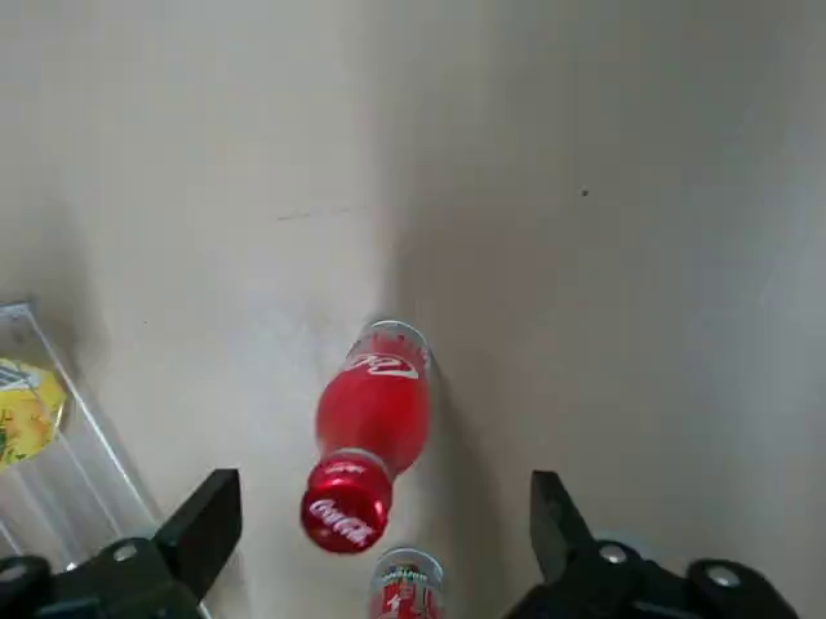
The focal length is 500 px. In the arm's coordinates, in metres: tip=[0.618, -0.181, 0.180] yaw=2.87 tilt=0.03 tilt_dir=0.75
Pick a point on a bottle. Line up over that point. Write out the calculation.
Bottle: at (374, 406)
Where the gripper would land: (391, 466)
Gap right in the image ≈ -0.010 m
Gap up in the image ≈ 0.007 m
Image right, in the arm's axes = (cos(yaw), sin(yaw)) = (cos(2.87), sin(2.87)) = (-0.963, 0.268)
Image up, in the arm's axes = (-sin(yaw), cos(yaw)) = (-0.268, -0.963)
Move = gap right × image right + gap up × image up = -0.010 × (-0.963, 0.268) + 0.007 × (-0.268, -0.963) = (0.008, -0.009) m
New position = tip + move = (0.618, -0.181) + (0.008, -0.009) = (0.626, -0.190) m
Distance to move = √(0.008² + (-0.009)²) = 0.012 m
Lined up to begin with (within 0.02 m)? 0.012 < 0.02, so yes
